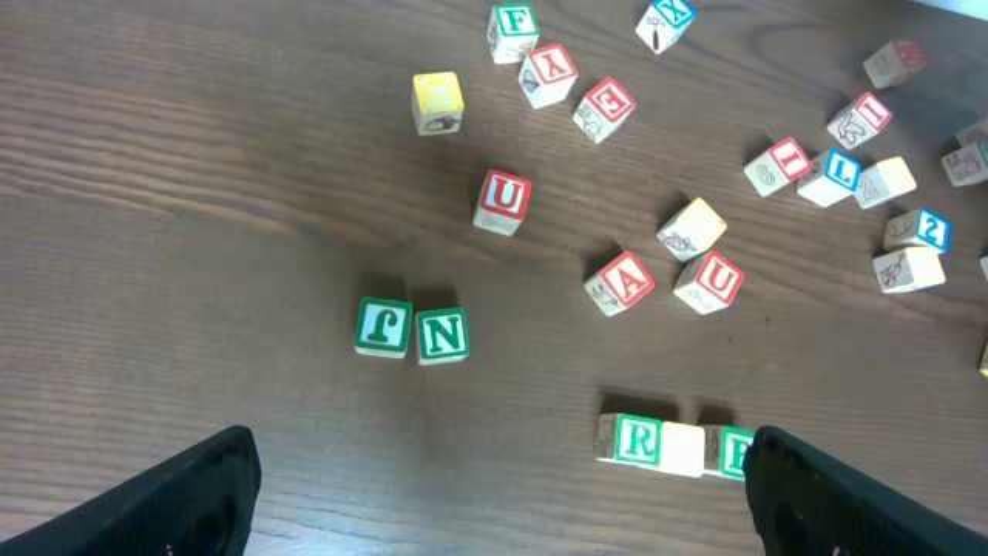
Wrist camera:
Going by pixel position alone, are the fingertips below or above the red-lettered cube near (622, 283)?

below

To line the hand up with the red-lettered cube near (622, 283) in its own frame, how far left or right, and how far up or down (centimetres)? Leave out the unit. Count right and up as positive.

(8.3, -7.6)

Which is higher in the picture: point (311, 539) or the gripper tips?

the gripper tips

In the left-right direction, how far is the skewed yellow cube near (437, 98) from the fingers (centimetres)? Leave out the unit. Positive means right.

-4.1

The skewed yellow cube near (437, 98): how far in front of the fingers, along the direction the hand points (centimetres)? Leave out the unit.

28.9

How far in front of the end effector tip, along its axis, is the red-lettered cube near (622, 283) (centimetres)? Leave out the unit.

22.6

